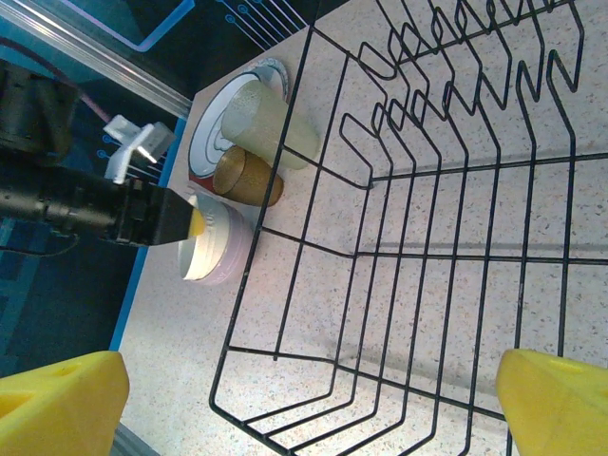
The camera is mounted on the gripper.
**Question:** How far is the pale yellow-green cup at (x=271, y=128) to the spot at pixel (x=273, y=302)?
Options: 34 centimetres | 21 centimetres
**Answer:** 21 centimetres

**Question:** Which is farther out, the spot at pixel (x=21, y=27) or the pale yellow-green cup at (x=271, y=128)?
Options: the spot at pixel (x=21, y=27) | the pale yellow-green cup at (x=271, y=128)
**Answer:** the spot at pixel (x=21, y=27)

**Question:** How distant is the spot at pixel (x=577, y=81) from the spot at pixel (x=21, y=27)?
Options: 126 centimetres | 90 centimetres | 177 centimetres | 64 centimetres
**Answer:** 90 centimetres

